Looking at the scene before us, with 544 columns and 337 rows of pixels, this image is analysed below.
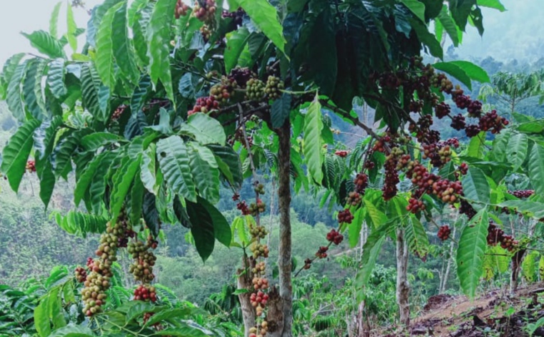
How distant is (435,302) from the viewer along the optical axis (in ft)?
23.5

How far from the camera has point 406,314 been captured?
11.3ft

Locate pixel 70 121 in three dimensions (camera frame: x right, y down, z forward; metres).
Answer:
(-0.52, -0.12, 1.11)

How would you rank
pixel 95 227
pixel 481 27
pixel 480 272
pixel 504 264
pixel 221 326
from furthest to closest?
pixel 221 326 → pixel 95 227 → pixel 504 264 → pixel 481 27 → pixel 480 272

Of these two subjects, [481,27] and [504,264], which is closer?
[481,27]

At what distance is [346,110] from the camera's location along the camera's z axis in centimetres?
90

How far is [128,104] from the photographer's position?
96 centimetres

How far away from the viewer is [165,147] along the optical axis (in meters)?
0.61

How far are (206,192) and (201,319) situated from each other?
5.84ft

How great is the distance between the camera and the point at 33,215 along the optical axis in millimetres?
13766

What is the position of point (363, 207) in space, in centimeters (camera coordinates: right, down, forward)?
(27, 11, 126)

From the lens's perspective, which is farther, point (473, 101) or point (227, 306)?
point (227, 306)

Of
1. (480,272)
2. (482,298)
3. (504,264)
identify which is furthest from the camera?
(482,298)

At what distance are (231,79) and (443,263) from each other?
982 centimetres

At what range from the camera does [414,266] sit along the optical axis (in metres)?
12.7

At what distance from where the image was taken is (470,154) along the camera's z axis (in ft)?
3.54

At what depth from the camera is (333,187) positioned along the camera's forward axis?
5.37 ft

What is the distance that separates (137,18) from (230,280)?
14.1 meters

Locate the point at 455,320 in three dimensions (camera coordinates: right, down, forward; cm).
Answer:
(164, 136, 387)

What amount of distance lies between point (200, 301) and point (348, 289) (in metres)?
8.73

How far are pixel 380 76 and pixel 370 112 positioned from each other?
43.7 feet

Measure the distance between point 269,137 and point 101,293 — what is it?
2.00 metres

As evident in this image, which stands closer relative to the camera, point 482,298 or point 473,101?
point 473,101
